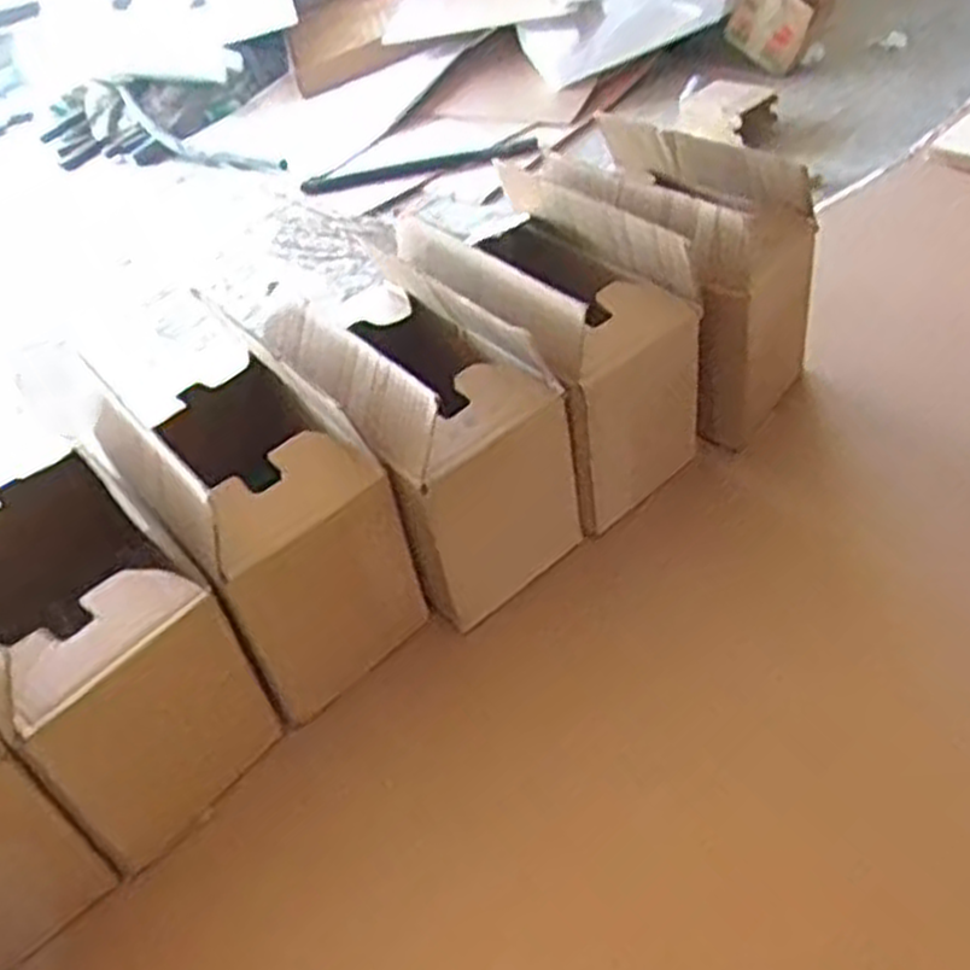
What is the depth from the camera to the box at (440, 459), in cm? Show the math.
Edges: (288, 301), (492, 614)
True span parallel to the image plane ≈ 29.0 cm
Span in the image = sqrt((492 - 288)^2 + (614 - 301)^2) = 374 px
Focal length ≈ 960 px
Distance = focal length * true span / span in the image = 960 * 29.0 / 374 = 74.4 cm
